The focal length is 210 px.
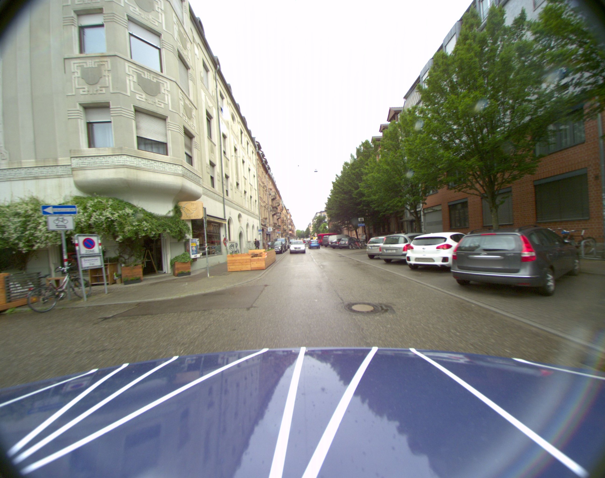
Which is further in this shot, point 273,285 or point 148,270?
point 148,270

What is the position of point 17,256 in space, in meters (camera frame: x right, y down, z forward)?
(-11.84, 0.64, 8.80)

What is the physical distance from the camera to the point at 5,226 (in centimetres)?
770

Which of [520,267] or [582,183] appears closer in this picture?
[520,267]

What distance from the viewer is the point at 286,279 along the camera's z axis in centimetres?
884

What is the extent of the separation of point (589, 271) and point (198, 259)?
1545 centimetres

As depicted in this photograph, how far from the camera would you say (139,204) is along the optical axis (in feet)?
30.1

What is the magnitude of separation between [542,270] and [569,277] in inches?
107

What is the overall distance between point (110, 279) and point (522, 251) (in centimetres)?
1331

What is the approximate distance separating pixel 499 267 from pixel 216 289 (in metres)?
8.13

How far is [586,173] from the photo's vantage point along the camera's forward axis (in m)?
10.2

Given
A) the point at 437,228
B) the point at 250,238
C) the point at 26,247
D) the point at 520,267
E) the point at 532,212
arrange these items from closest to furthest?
the point at 520,267, the point at 26,247, the point at 532,212, the point at 437,228, the point at 250,238

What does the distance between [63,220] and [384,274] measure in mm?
11428

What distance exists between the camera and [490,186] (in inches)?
435

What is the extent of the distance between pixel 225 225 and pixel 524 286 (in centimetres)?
1683

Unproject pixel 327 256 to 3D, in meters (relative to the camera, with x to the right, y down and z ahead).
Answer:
(2.25, 1.40, 20.03)

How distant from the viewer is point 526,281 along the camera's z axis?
439 centimetres

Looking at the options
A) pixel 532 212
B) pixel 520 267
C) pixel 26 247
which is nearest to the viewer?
pixel 520 267

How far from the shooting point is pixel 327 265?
13117 mm

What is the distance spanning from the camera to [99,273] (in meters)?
8.94

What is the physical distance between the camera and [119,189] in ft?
27.7

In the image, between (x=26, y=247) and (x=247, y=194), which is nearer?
(x=26, y=247)

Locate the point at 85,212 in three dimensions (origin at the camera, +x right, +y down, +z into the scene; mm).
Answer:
(-8023, -1049, 7810)
